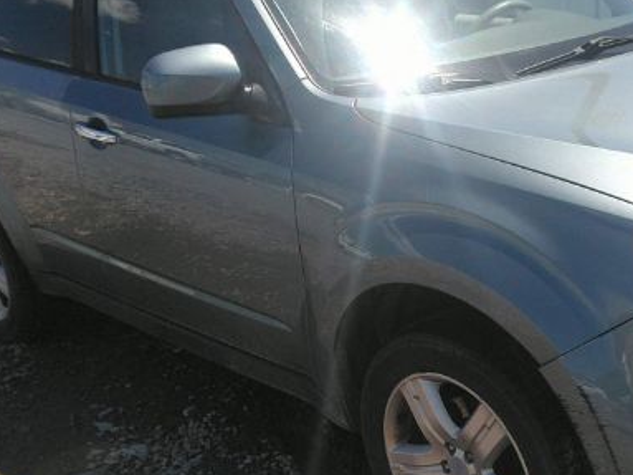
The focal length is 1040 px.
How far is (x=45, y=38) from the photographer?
4054 millimetres

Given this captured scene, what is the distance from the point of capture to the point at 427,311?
2616 mm

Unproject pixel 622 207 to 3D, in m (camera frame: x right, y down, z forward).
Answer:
(0.64, -0.06, 2.13)

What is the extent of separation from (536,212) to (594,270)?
20 centimetres

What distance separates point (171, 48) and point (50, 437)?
5.18ft

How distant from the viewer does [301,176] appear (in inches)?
112

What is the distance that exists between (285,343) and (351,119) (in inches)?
28.7

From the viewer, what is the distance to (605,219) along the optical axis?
2.14 m

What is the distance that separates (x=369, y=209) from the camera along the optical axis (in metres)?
2.64

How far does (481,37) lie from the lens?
10.3 feet

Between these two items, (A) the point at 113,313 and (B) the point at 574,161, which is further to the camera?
(A) the point at 113,313

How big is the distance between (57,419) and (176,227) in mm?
1217

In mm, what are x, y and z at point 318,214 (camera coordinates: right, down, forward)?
(7, -60, 2791)

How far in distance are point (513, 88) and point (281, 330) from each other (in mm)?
967

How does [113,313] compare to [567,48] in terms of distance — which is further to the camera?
[113,313]

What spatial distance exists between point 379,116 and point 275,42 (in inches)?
17.5

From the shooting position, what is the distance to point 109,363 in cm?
459

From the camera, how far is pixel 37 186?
4.15 meters

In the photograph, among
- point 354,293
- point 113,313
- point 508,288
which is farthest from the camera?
point 113,313

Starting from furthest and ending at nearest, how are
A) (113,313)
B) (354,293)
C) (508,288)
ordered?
(113,313), (354,293), (508,288)

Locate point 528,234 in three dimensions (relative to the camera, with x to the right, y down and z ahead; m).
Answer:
(0.47, -0.01, 2.25)

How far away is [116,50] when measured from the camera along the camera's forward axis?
144 inches

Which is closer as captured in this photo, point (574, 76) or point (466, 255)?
point (466, 255)
